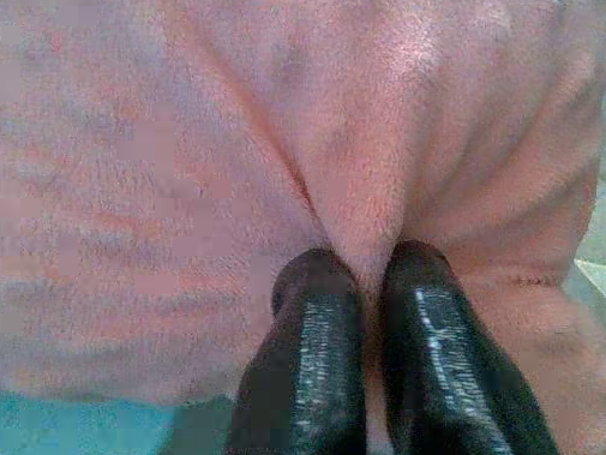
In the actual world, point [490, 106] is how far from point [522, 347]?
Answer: ~0.053 meters
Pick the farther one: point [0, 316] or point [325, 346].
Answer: point [0, 316]
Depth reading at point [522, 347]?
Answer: ~0.106 meters
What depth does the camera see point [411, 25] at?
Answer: ~0.089 meters
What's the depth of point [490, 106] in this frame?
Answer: ~0.097 meters
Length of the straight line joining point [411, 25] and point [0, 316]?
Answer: ~0.111 meters
